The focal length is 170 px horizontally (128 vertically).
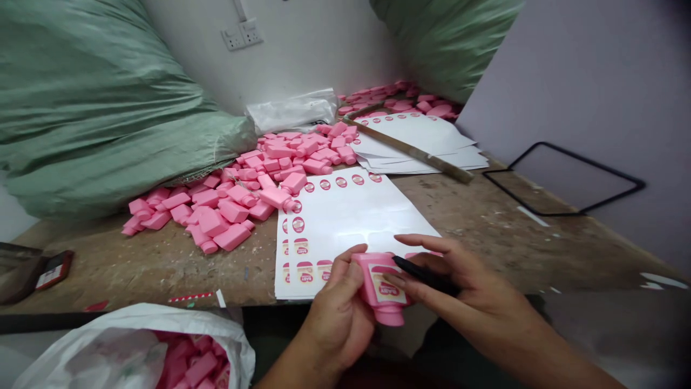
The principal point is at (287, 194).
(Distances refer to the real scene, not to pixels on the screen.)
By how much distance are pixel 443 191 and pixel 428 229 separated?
0.151 metres

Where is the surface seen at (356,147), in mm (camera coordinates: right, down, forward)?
(220, -200, 541)

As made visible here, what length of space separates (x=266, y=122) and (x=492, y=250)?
81.3 centimetres

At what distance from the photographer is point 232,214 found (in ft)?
1.212

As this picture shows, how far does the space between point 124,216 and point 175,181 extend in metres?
0.285

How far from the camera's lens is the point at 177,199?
18.79 inches

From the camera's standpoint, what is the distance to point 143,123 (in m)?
0.527

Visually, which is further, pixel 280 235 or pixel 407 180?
pixel 407 180

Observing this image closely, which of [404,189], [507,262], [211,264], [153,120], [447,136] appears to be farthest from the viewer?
[153,120]

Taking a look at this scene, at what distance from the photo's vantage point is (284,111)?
68.9 centimetres

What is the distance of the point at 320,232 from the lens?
31.6cm

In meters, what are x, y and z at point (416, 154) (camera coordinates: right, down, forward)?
(0.333, -0.138, 0.437)

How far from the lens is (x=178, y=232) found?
17.35 inches

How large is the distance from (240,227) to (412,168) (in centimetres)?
45.4

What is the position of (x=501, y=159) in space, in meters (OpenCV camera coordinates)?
(0.479, -0.104, 0.377)

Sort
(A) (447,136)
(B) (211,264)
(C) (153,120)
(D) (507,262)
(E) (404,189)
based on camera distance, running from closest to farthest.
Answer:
(D) (507,262) < (B) (211,264) < (E) (404,189) < (A) (447,136) < (C) (153,120)

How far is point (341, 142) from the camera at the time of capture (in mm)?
547

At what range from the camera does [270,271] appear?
305 mm

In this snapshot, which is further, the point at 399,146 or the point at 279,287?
the point at 399,146

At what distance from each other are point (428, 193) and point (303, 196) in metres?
0.268

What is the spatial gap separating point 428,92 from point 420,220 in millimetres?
647

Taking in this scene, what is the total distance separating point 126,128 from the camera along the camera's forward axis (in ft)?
1.674

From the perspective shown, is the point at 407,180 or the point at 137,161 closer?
the point at 407,180
